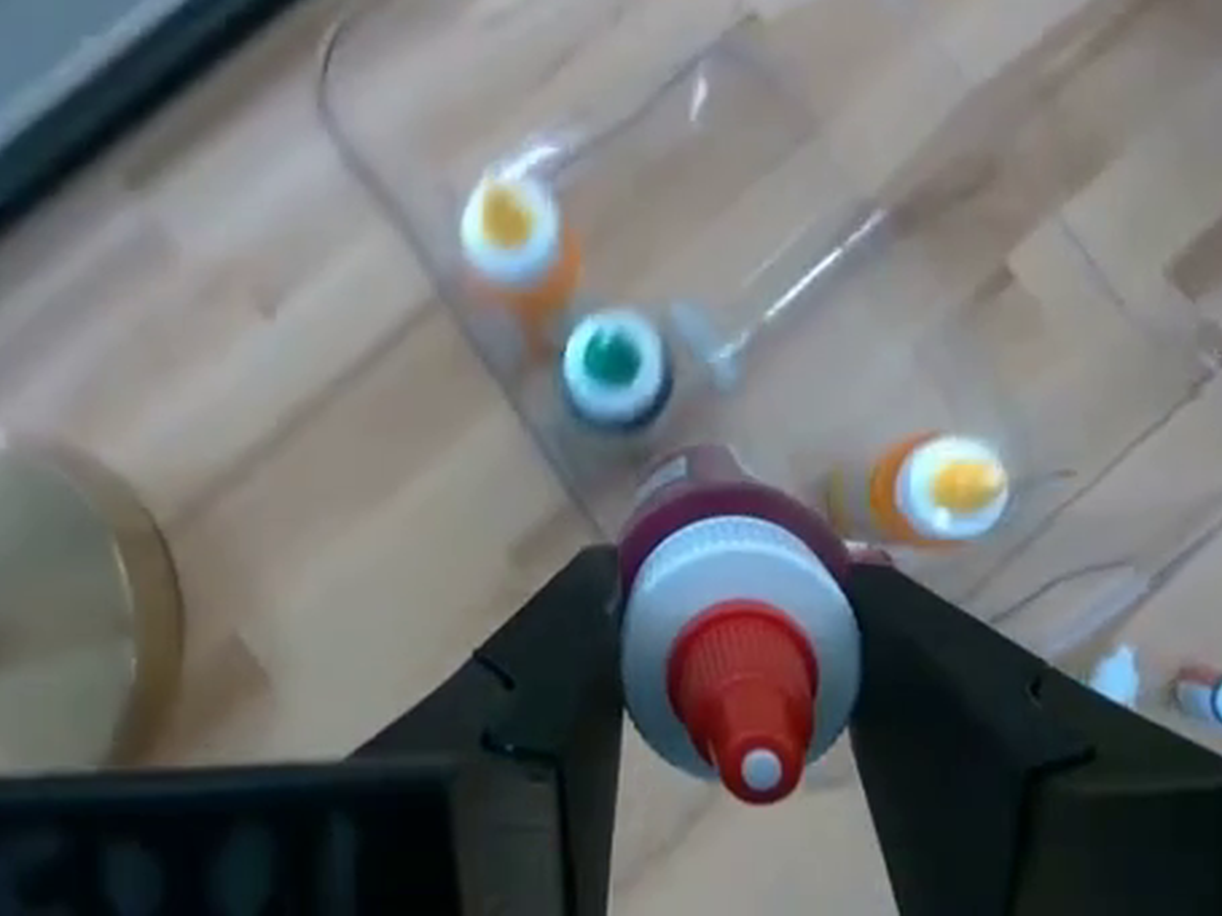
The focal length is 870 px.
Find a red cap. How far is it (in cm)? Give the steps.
Location: (742, 662)
Opposite edges: (672, 702), (812, 702)
Size in pixels = 812 - 672 = 140 px
True size ~ 1.4 cm
Depth = focal length * true size / size in pixels = 870 * 1.4 / 140 = 8.7 cm
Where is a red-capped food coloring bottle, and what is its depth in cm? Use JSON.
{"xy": [737, 562], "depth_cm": 9.6}
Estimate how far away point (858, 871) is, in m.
0.32
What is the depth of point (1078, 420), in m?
0.34
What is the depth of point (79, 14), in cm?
35.8
